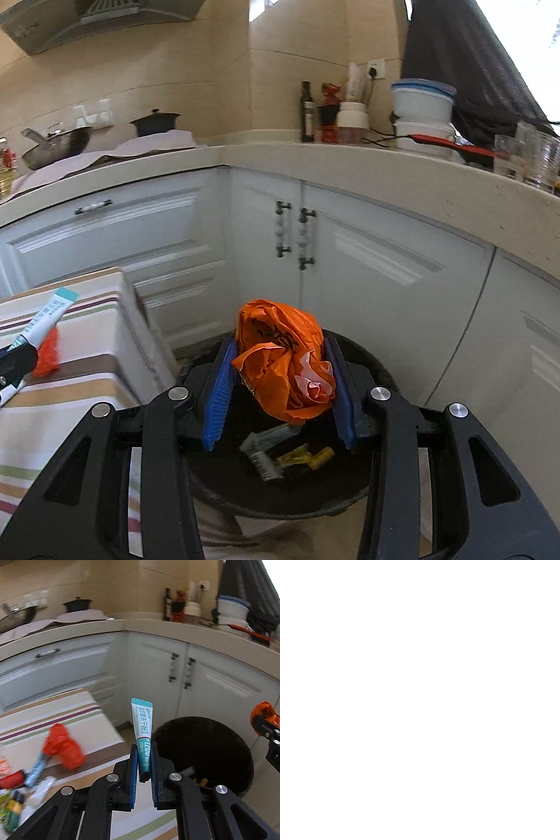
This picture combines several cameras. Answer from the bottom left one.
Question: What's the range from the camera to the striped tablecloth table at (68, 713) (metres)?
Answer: 0.310 metres from the camera.

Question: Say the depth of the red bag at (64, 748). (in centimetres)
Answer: The depth is 18.2 centimetres.

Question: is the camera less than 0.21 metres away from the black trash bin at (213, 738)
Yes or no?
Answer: No.

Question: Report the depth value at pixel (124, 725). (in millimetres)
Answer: Pixel (124, 725) sits about 1078 millimetres away.

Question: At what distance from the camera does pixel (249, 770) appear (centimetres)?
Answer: 26.4 centimetres, roughly.

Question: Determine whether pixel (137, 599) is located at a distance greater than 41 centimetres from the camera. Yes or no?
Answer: Yes.

